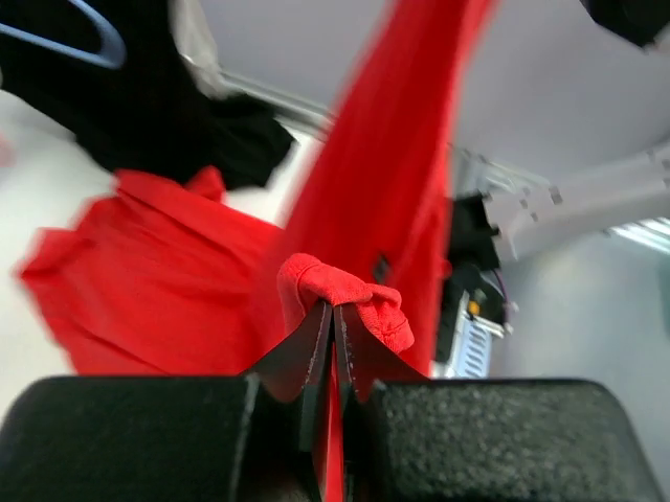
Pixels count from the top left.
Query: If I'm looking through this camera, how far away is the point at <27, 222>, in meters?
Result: 0.480 meters
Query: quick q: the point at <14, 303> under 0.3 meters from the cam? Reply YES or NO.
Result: NO
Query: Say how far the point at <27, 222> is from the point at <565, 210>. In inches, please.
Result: 23.3 inches
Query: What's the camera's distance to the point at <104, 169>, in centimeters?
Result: 54.5 centimeters
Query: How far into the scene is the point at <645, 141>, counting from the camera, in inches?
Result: 24.0 inches
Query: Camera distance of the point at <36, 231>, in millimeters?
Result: 475 millimeters
